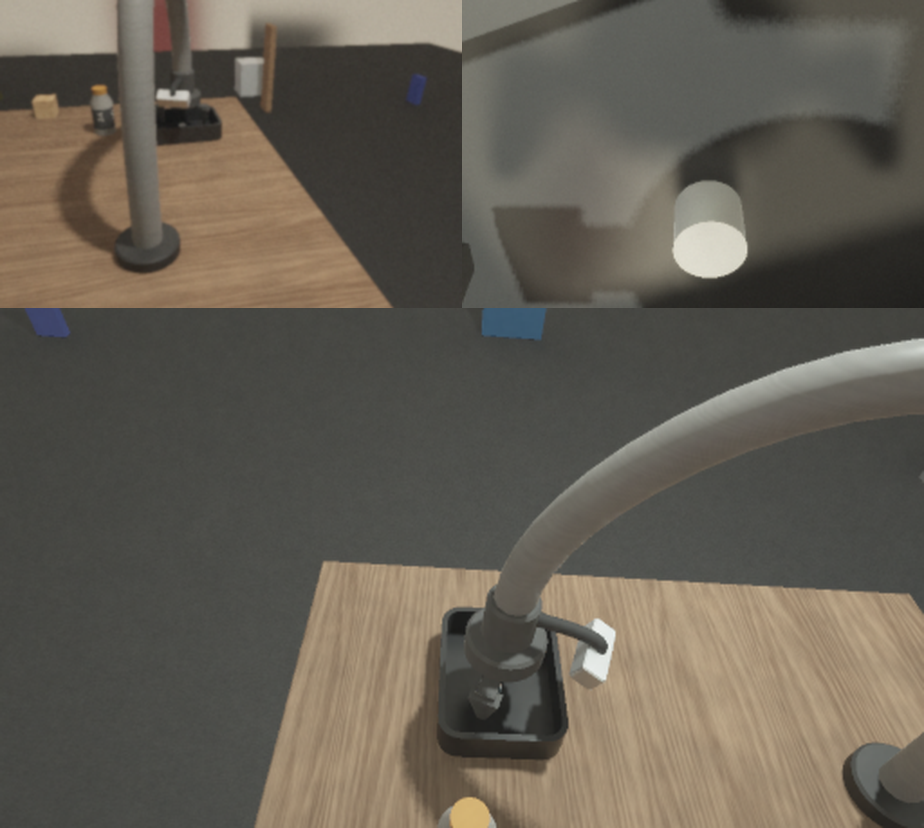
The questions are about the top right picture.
Question: Test item: indicate whether the tray @ (757, 82) is located left or right of the gripper.
Answer: right

Question: What is the forward (approach-axis) distance from the jaw tips to the tray @ (757, 82) (cm)?
Answer: 1.6cm

Question: In the gripper's frame of reference, is the tray @ (757, 82) up or down from the jaws' axis, and how much (cm)?
Answer: up: 3.2cm

